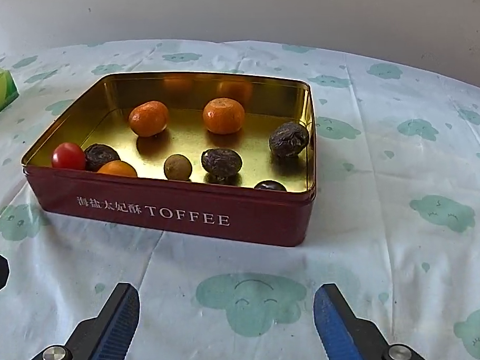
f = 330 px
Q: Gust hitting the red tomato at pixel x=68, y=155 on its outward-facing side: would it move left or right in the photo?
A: right
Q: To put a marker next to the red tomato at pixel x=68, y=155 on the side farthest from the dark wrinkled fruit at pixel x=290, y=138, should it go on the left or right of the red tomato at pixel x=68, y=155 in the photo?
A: left
